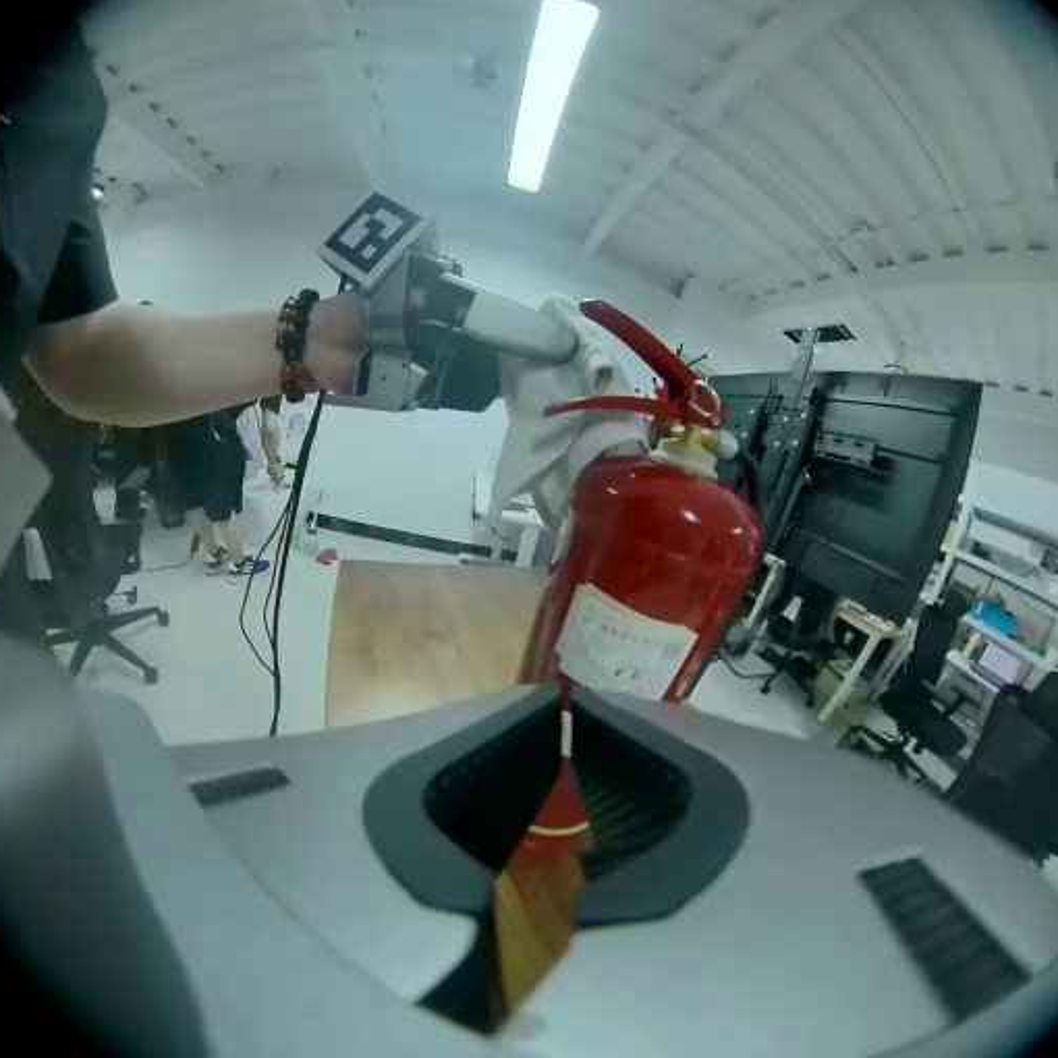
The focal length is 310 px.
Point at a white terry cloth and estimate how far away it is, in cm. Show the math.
Position in the image: (542, 455)
Opposite edges: (508, 414), (645, 425)
Span in pixels = sqrt((645 - 508)**2 + (425 - 414)**2) = 137 px
Actual span ~ 9.6 cm
Depth = focal length * actual span / span in pixels = 310 * 9.6 / 137 = 21.7 cm
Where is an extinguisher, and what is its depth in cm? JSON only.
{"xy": [658, 546], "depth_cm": 15.3}
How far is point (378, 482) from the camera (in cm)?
222.8
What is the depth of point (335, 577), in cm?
169.7
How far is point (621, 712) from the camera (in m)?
0.09
